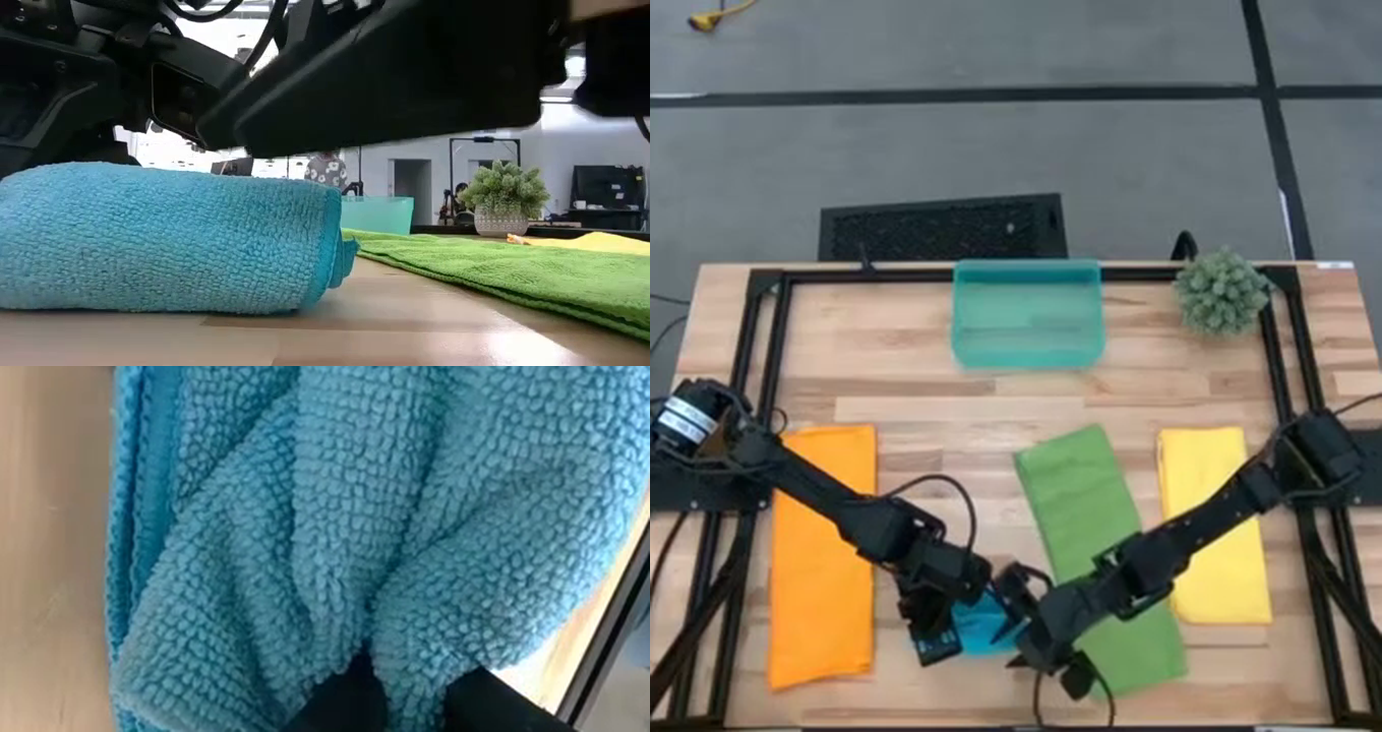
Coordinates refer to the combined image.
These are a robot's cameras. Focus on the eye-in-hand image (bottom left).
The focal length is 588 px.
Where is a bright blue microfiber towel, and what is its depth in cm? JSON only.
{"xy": [431, 467], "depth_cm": 8.7}
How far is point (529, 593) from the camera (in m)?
0.085
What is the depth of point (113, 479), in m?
0.087
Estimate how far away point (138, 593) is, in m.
0.093
